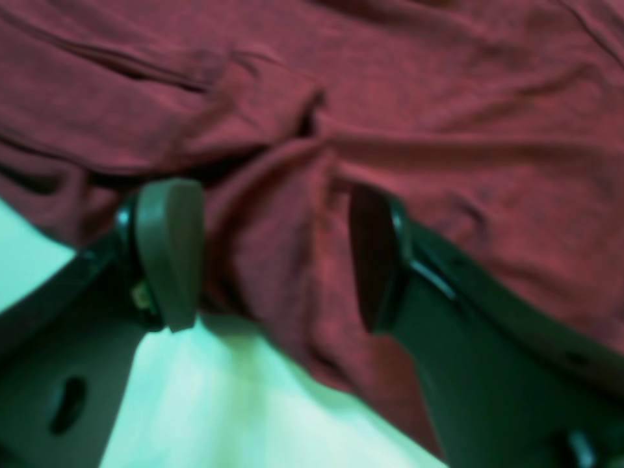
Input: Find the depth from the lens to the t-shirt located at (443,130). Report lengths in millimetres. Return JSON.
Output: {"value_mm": 186}
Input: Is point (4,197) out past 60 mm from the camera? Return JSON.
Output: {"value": true}
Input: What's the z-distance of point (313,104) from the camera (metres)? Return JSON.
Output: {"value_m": 0.177}
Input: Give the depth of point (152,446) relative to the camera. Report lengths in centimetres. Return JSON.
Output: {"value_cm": 12.9}
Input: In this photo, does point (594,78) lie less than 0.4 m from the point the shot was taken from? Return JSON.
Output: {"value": true}
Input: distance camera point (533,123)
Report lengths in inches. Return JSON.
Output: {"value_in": 7.9}
